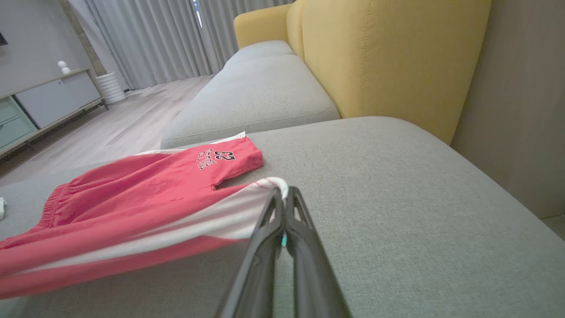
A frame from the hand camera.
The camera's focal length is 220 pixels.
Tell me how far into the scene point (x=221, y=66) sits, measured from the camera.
337.8 cm
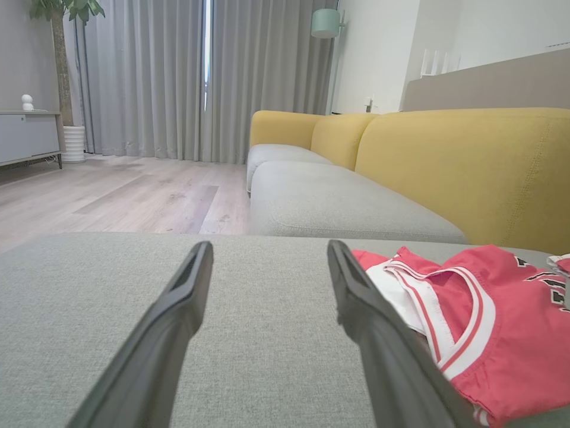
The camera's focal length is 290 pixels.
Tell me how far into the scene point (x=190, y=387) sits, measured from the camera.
21.0 cm
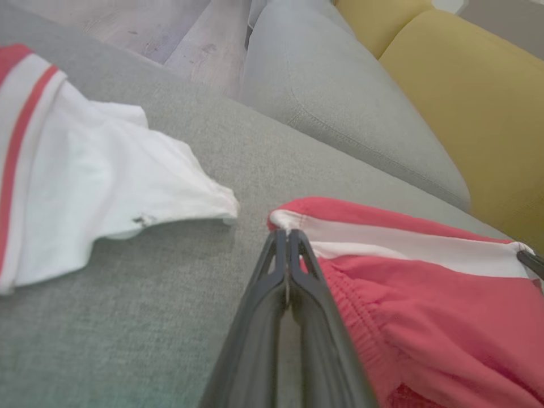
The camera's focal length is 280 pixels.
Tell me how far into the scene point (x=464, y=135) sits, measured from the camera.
80.0 cm
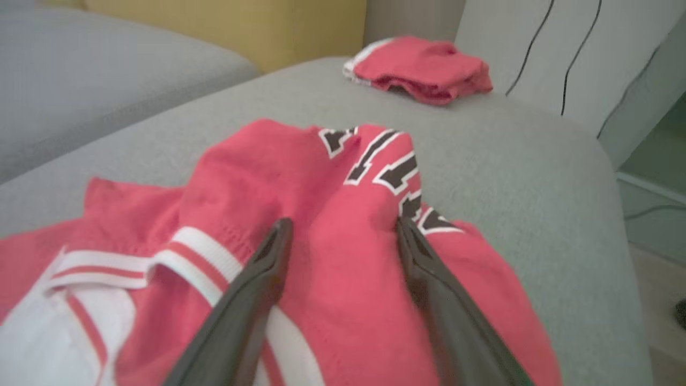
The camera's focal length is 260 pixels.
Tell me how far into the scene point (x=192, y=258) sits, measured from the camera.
8.6 cm
